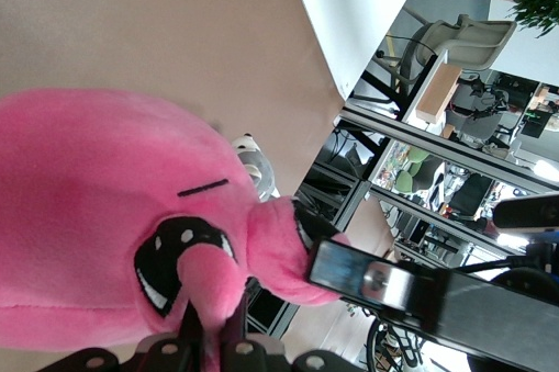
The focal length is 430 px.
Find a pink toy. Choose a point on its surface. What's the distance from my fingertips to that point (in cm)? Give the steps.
Where the fingertips would meet: at (217, 333), depth: about 16.4 cm
Pink toy: at (60, 220), depth: about 18.4 cm
Forward = object depth - fingertip depth = 18.4 - 16.4 = 2.0 cm
Right of the fingertips: about -6.9 cm
Down from the fingertips: about -4.2 cm
Straight-line distance = sqrt(forward^2 + right^2 + down^2) = sqrt(2.0^2 + (-6.9)^2 + (-4.2)^2) = 8.3 cm
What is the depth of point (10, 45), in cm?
45.4
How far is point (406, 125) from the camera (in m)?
1.081
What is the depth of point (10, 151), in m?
0.190
